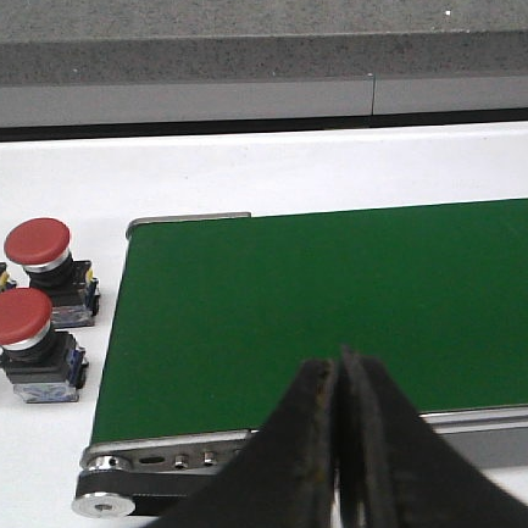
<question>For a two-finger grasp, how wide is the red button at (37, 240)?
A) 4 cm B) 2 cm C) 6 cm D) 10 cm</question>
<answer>A</answer>
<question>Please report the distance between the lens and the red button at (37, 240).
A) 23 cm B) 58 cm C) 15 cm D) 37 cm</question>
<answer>D</answer>
